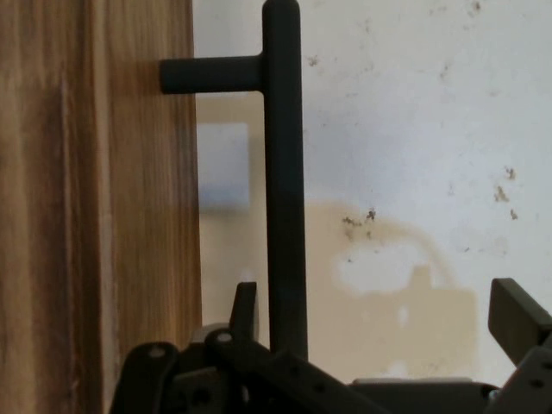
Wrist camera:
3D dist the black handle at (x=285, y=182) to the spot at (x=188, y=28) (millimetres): 115
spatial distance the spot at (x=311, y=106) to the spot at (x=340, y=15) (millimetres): 48
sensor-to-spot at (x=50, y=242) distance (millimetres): 140
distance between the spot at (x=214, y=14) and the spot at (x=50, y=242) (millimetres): 177
